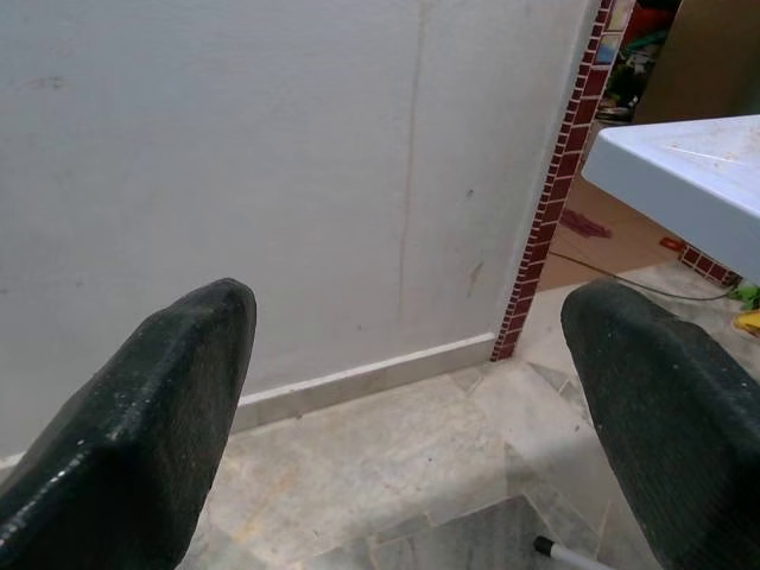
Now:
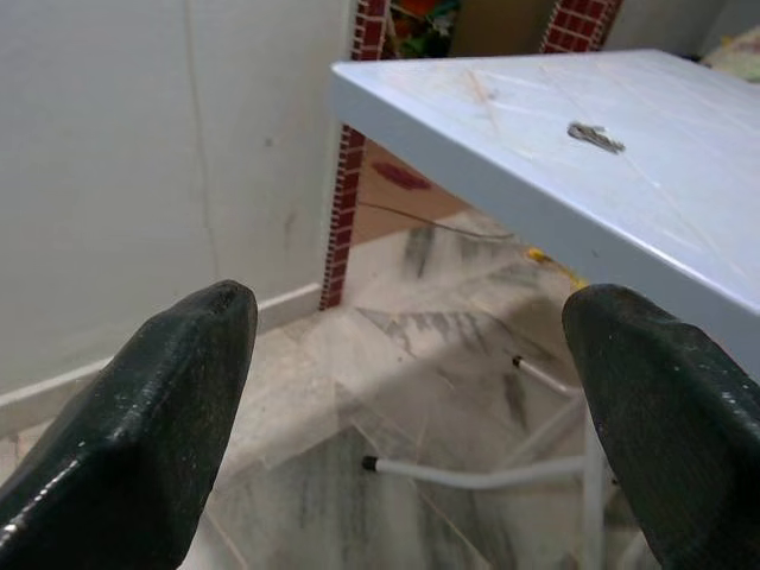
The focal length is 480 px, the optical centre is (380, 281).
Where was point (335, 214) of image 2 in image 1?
[524, 265]
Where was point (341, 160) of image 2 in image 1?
[539, 212]
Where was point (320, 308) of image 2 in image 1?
[491, 358]
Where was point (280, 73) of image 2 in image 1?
[493, 123]
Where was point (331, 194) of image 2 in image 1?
[523, 245]
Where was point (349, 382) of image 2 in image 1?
[520, 445]
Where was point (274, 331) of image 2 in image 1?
[443, 377]
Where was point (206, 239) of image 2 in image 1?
[396, 281]
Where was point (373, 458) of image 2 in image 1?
[548, 542]
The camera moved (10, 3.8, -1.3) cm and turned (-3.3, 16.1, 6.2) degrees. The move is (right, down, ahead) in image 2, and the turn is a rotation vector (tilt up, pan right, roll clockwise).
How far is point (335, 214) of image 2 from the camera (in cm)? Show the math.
Match in image 1: (524, 265)
Lens distortion: small
Without the rotation = (524, 265) rotated by (3.3, -16.1, -6.2) degrees = (382, 231)
Shift in x = 382 - 335 = 47 px
Pixels from centre = 382 - 380 = 2 px
Depth = (focal length * move right - pixels from centre * move ahead) / shift = (480 * 10 - 2 * (-1.3)) / 47 = (4800 - (-2.6)) / 47 = 4802.6 / 47 = 102.2 cm
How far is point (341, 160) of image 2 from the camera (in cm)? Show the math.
Match in image 1: (539, 212)
Lens distortion: small
Without the rotation = (539, 212) rotated by (3.3, -16.1, -6.2) degrees = (390, 178)
Shift in x = 390 - 341 = 49 px
Pixels from centre = 390 - 380 = 10 px
Depth = (focal length * move right - pixels from centre * move ahead) / shift = (480 * 10 - 10 * (-1.3)) / 49 = (4800 - (-13)) / 49 = 4813 / 49 = 98.2 cm
